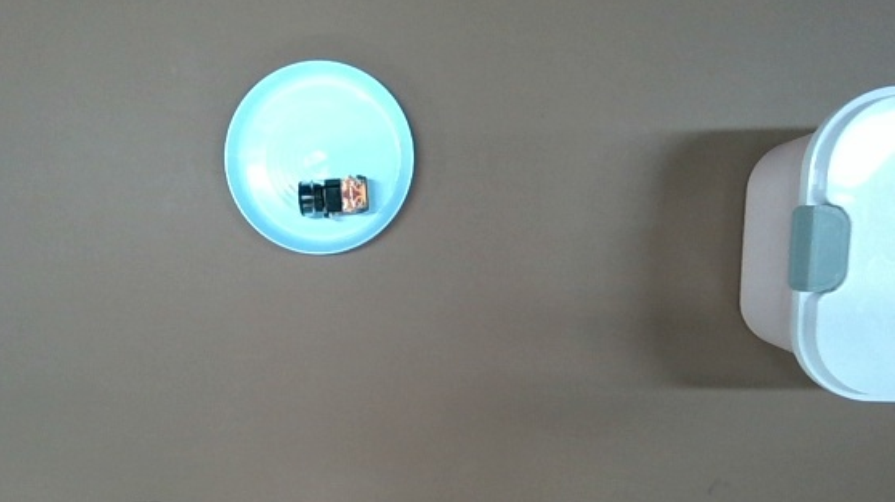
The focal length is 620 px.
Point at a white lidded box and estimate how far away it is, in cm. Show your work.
Pixel: (866, 154)
Opposite edges: (817, 130), (817, 384)
Apparent span = 384 - 130 = 254 px
Actual span ~ 19.5 cm
Depth = focal length * actual span / apparent span = 620 * 19.5 / 254 = 47.6 cm
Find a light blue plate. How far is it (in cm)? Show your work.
Pixel: (271, 124)
Opposite edges: (319, 61), (319, 254)
Apparent span = 254 - 61 = 193 px
Actual span ~ 18.5 cm
Depth = focal length * actual span / apparent span = 620 * 18.5 / 193 = 59.4 cm
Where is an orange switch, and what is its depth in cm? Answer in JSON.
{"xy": [339, 198], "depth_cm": 59.8}
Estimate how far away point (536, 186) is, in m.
0.618
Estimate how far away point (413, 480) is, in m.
0.657
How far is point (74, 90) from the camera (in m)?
0.622
